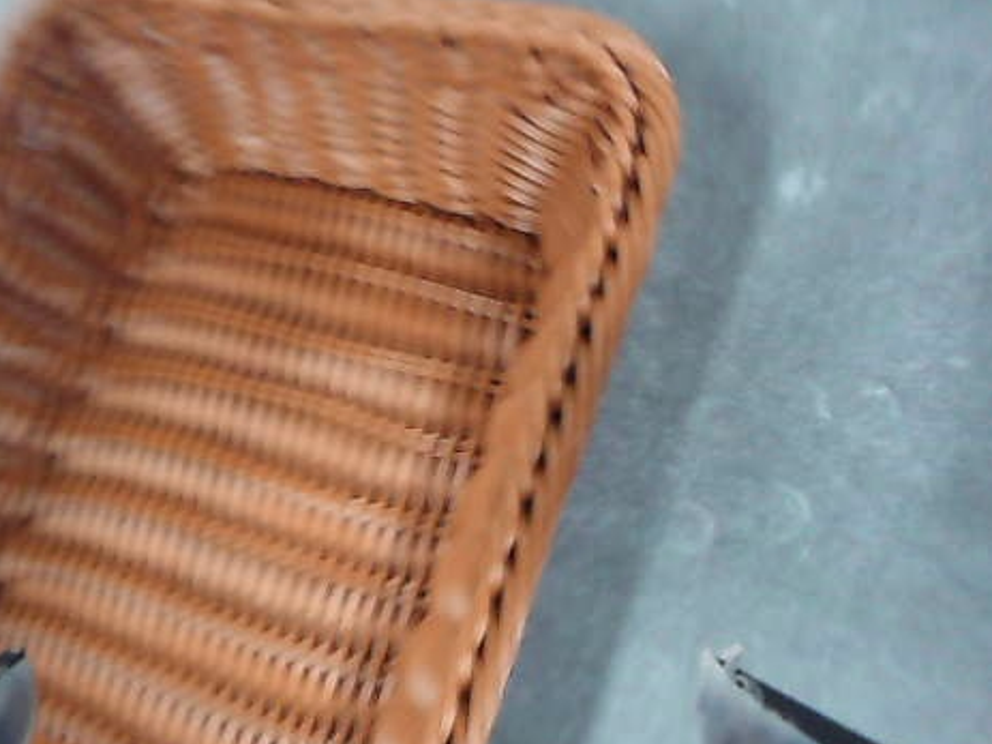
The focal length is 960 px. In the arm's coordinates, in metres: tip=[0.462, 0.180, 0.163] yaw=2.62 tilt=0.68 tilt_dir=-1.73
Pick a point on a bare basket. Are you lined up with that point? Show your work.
Bare basket: at (266, 539)
Where the gripper would land, going straight down: (516, 708)
Gap right in the image ≈ -0.069 m
Gap up in the image ≈ 0.047 m
Image right, in the arm's axes = (cos(yaw), sin(yaw)) = (cos(2.62), sin(2.62)) = (-0.867, 0.498)
Image up, in the arm's axes = (-sin(yaw), cos(yaw)) = (-0.498, -0.867)
Move = gap right × image right + gap up × image up = -0.069 × (-0.867, 0.498) + 0.047 × (-0.498, -0.867) = (0.036, -0.075) m
New position = tip + move = (0.462, 0.180) + (0.036, -0.075) = (0.498, 0.105) m
Distance to move = √(0.036² + (-0.075)²) = 0.083 m
Lined up (within 0.02 m)? 0.083 ≥ 0.02, so no
